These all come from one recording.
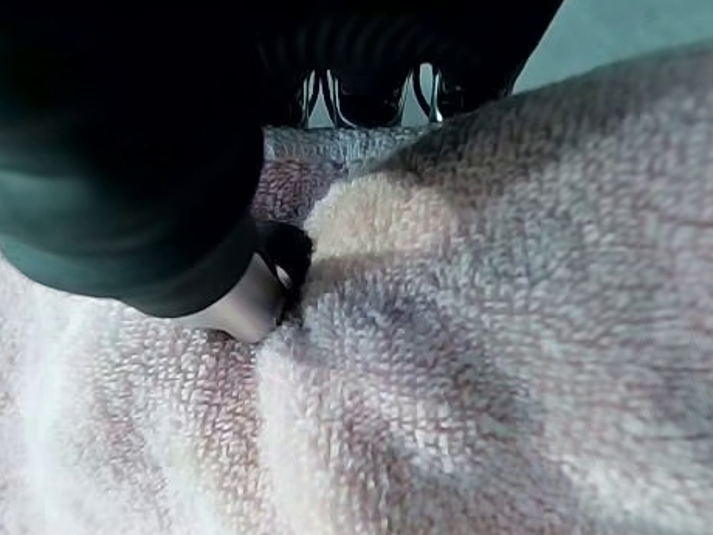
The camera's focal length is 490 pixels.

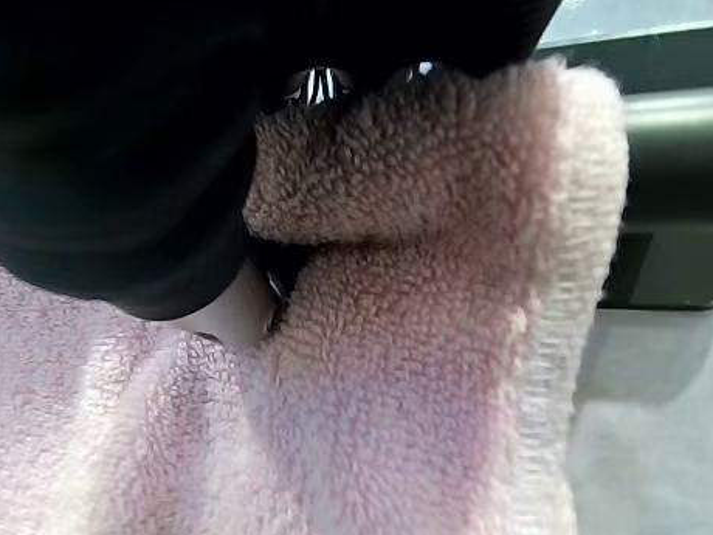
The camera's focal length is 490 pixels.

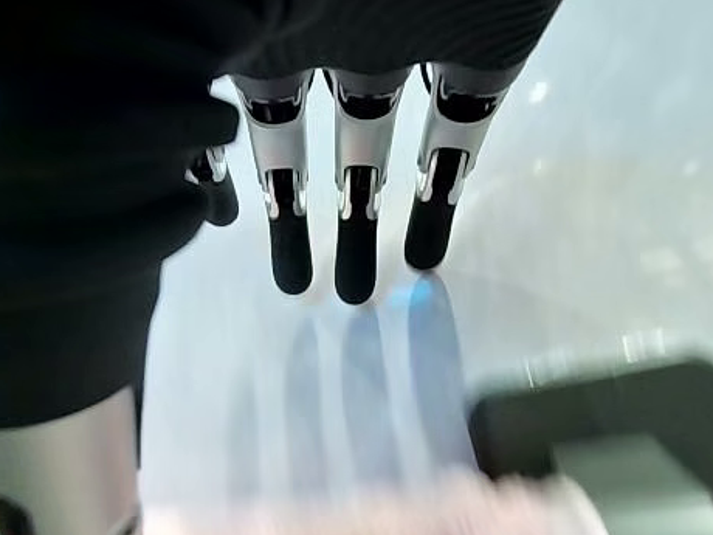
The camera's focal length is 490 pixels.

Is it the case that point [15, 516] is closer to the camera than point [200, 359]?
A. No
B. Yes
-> B. Yes
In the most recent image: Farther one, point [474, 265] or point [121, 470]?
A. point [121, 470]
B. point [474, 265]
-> B. point [474, 265]
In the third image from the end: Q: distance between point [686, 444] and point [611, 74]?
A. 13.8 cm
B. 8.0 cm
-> B. 8.0 cm
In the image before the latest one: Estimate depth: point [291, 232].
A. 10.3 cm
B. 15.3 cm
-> A. 10.3 cm
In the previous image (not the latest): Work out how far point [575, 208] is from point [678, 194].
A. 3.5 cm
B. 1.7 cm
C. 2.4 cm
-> A. 3.5 cm
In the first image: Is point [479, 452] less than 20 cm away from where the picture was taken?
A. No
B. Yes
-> B. Yes
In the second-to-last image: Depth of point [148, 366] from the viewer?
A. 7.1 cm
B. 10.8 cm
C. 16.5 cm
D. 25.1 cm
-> B. 10.8 cm
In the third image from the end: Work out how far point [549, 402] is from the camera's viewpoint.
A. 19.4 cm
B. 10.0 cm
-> B. 10.0 cm
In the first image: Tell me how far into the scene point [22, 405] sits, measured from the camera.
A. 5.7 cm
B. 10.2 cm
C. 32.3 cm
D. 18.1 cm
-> B. 10.2 cm
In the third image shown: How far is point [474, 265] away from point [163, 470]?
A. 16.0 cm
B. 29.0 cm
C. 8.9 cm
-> A. 16.0 cm
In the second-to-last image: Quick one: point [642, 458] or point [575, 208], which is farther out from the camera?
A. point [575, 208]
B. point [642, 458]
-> B. point [642, 458]
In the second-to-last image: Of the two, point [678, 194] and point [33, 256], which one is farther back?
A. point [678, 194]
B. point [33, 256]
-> A. point [678, 194]
